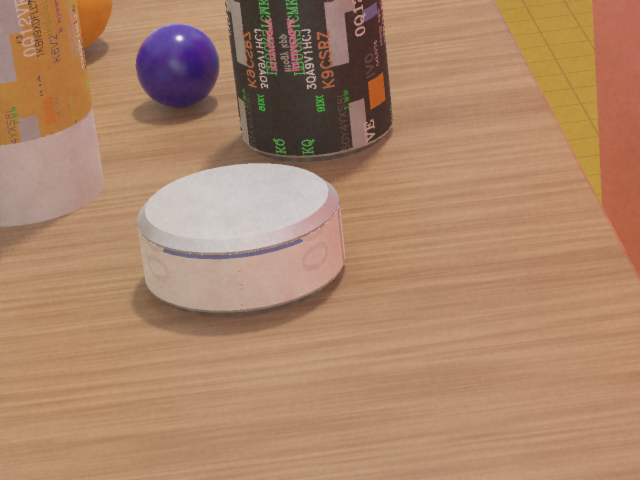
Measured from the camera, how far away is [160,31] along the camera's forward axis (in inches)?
42.23

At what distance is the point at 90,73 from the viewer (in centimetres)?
115.1

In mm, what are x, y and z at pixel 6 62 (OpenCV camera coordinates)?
(-139, -79, 941)

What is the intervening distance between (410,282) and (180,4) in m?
0.415

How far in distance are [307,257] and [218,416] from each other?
0.097 metres

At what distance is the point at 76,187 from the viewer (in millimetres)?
979

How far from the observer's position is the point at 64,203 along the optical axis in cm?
97.7

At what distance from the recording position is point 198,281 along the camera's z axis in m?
0.858

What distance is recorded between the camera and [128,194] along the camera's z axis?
993 mm

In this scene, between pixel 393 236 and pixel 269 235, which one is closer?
pixel 269 235

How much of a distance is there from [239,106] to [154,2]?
25.3cm

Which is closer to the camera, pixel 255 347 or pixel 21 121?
pixel 255 347

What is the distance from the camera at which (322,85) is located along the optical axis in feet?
3.237

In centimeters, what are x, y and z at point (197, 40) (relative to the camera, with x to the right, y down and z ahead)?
(-6.2, -10.0, 107.0)

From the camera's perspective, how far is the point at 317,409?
0.789 metres

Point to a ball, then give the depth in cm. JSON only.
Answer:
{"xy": [177, 65], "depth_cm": 106.3}

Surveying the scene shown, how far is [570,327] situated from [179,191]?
18.1 cm

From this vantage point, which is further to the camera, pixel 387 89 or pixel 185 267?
pixel 387 89
